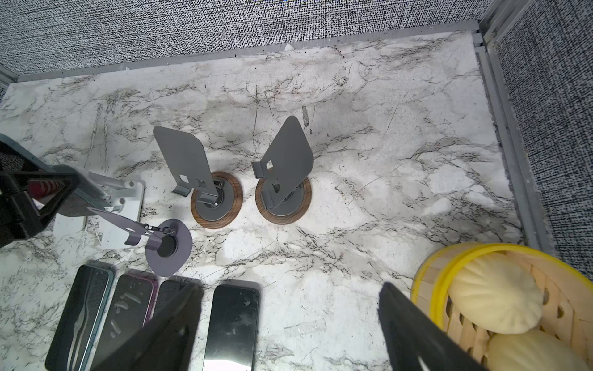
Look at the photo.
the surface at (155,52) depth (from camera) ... 50.3 cm
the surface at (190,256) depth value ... 34.5 cm
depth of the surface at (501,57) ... 39.8 cm
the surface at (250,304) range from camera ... 30.1 cm
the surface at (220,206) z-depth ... 35.0 cm
